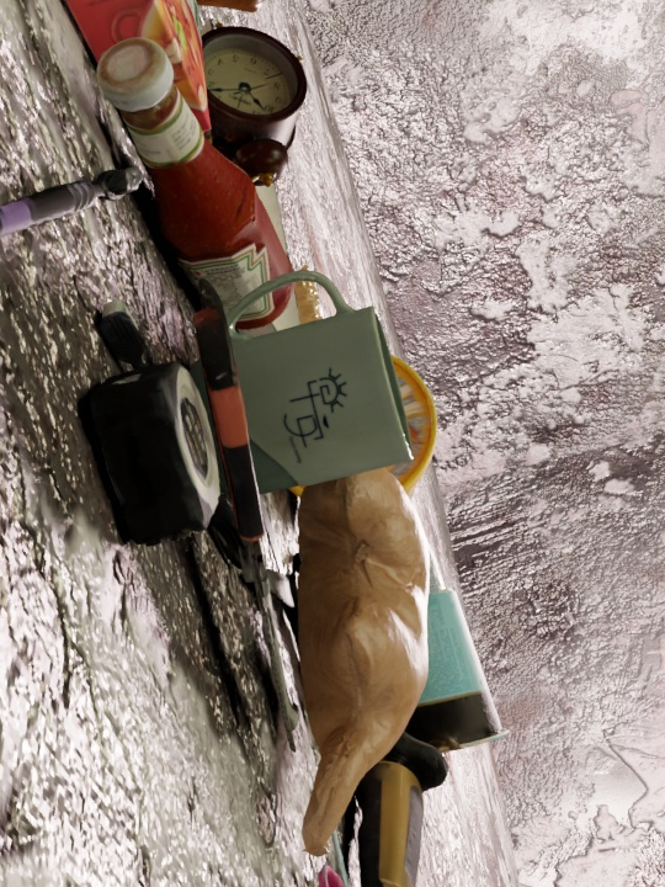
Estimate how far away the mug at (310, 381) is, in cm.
59.9
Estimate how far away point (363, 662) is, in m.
0.602
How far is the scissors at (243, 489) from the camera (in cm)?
53.2
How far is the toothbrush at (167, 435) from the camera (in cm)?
53.3
